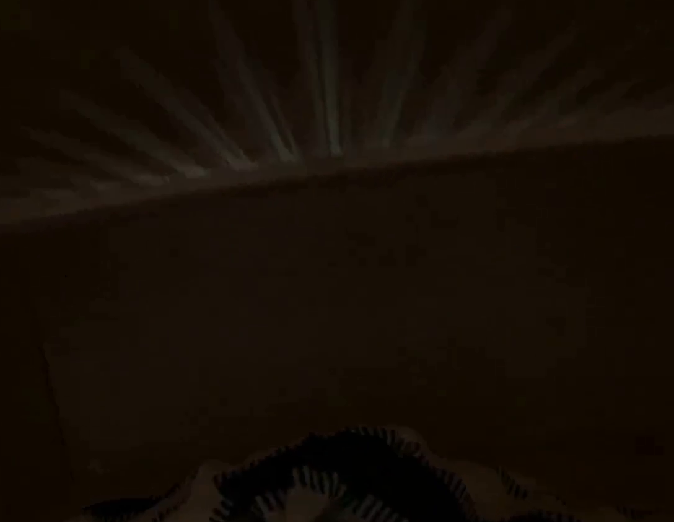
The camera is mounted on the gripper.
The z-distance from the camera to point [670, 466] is 0.267 m.
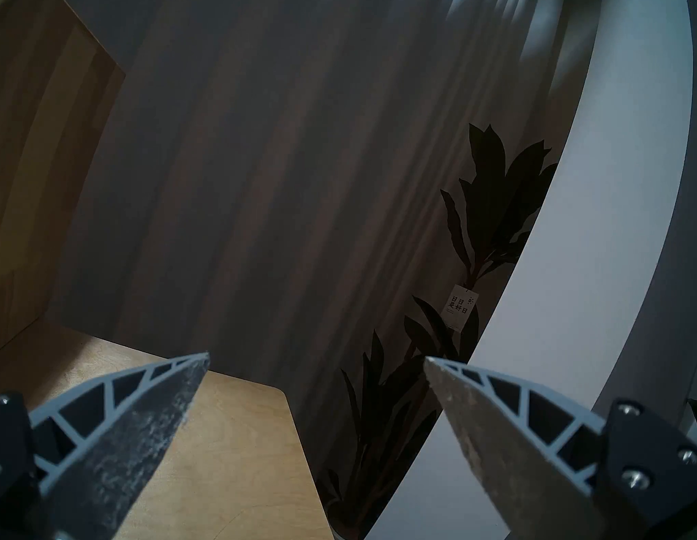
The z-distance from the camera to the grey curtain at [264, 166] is 1.010 m.
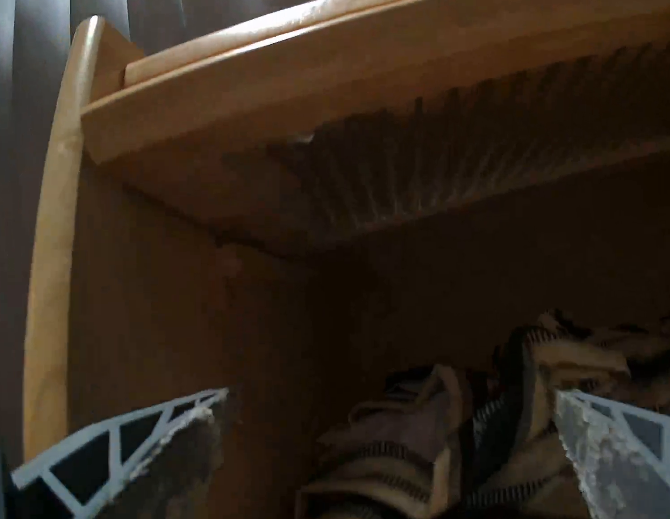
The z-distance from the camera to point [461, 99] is 0.141 m.
